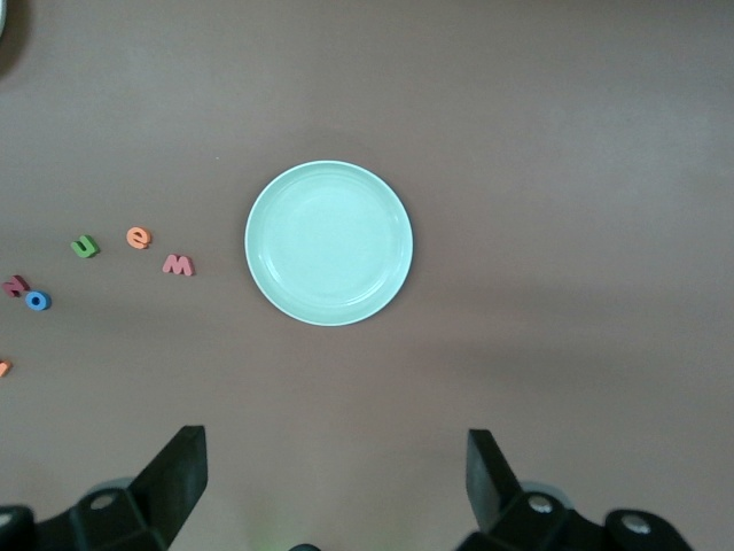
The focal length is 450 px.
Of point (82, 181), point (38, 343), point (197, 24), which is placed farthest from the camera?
point (38, 343)

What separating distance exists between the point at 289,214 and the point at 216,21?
0.229m

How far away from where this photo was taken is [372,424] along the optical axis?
610mm

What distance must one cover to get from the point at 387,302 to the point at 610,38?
1.310 feet

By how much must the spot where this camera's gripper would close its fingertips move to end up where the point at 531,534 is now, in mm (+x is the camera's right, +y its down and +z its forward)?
(46, -4, -69)

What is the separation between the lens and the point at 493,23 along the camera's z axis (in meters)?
0.499

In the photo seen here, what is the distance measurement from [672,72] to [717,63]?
0.165 feet

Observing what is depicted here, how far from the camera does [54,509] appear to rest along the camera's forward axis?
0.639m

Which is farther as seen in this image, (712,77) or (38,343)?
(38,343)

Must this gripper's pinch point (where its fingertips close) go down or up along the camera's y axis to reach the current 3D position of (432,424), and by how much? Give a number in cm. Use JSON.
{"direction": "down", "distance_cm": 14.2}

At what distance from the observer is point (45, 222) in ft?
1.791

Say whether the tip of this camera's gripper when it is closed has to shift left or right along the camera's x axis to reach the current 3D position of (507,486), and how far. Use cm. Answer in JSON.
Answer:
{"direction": "right", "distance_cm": 4.6}

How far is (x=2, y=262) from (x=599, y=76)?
764 mm

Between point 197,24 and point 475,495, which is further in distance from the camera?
point 197,24

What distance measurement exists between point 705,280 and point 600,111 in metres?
0.261

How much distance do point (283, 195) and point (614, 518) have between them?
1.585 feet

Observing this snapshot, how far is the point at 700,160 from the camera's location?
1.751 feet

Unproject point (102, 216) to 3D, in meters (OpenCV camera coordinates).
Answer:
(-0.330, -0.075, 0.545)

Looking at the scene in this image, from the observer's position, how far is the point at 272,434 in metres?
0.614

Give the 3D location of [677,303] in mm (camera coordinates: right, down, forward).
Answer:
(401, 34, 573)

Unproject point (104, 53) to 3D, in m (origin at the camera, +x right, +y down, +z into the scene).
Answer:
(-0.303, -0.256, 0.503)

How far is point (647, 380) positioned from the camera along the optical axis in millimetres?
597

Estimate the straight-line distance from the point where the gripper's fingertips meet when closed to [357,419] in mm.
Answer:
465

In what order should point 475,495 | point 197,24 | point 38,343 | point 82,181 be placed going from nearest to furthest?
point 475,495 < point 197,24 < point 82,181 < point 38,343

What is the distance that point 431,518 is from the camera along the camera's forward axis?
25.44 inches

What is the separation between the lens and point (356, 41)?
0.502 metres
